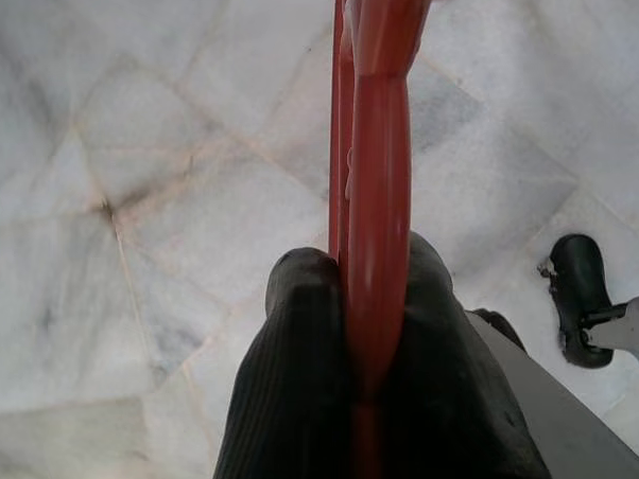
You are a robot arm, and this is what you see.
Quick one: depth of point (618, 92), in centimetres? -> 60.5 cm
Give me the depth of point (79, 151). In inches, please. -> 27.3 in
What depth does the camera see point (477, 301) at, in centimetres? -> 66.0 cm
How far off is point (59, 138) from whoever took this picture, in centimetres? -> 69.7 cm
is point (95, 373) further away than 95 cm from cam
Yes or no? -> no
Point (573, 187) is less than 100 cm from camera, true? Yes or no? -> yes
